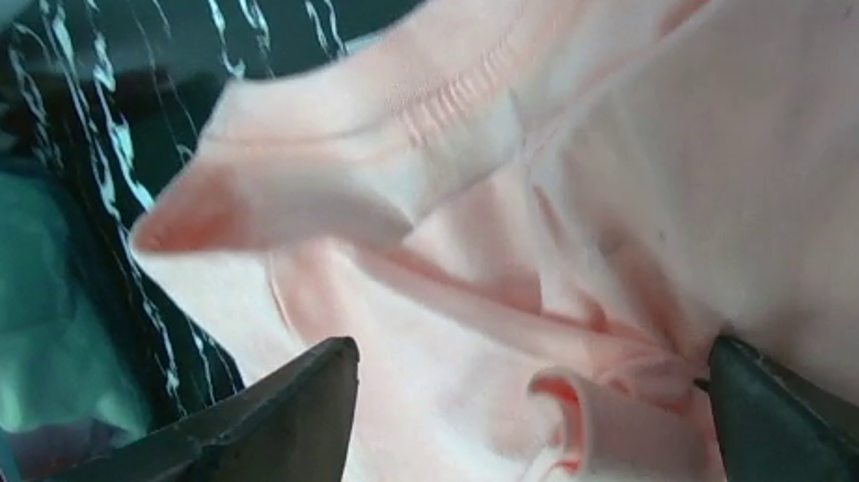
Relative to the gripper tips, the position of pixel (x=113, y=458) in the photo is lower.
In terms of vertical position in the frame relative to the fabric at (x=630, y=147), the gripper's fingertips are further down.
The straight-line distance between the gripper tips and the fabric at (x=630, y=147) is 4.7 centimeters.
